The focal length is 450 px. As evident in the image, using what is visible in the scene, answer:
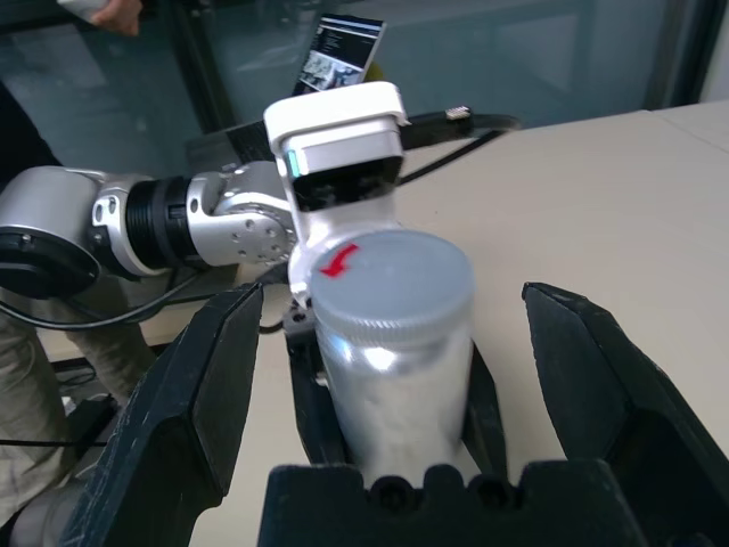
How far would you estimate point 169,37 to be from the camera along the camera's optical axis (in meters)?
1.12

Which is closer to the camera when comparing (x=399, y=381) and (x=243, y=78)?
(x=399, y=381)

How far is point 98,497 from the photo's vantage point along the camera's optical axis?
6.3 centimetres

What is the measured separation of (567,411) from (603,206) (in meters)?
0.47

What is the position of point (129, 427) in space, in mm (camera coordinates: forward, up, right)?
(73, -25, -37)

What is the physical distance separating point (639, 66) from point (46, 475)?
166.0 cm

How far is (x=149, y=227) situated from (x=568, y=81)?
51.66 inches

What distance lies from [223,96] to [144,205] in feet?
3.57

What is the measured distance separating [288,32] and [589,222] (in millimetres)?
979

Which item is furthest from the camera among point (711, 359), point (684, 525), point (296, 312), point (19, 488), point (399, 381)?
point (19, 488)

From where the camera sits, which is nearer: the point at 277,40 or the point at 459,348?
the point at 459,348

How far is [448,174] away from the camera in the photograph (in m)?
0.63

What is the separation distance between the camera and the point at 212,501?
86 mm

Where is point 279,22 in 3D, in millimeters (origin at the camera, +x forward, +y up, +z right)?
(1134, 643, -198)

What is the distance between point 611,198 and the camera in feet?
1.67

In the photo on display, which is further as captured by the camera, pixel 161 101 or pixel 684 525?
pixel 161 101

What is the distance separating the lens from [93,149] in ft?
4.28

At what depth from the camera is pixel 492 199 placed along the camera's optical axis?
54.9cm

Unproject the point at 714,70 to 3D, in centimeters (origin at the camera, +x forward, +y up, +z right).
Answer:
(120.0, 55.2, 96.5)

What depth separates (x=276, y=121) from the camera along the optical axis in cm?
15.2

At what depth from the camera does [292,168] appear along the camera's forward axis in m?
0.15

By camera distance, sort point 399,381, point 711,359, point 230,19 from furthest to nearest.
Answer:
1. point 230,19
2. point 711,359
3. point 399,381

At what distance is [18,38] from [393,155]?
4.644ft
